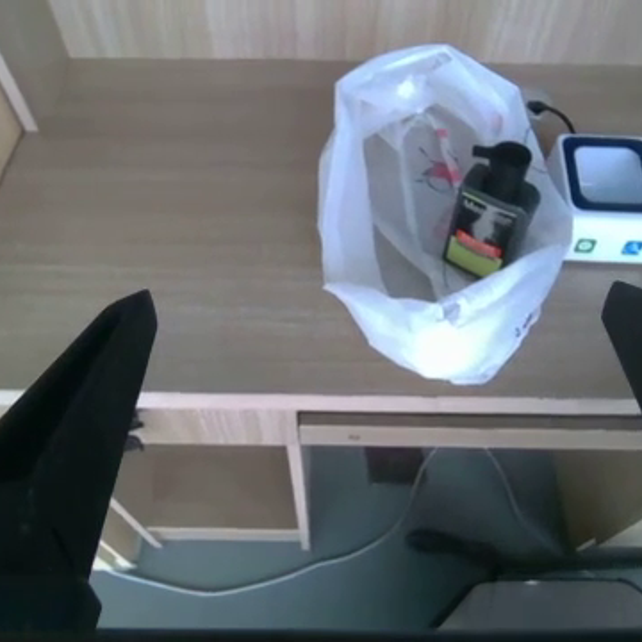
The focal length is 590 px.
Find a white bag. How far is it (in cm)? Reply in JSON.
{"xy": [423, 106], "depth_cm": 59.3}
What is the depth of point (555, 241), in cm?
48.8
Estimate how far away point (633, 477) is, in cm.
85.4
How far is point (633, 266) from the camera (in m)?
0.561
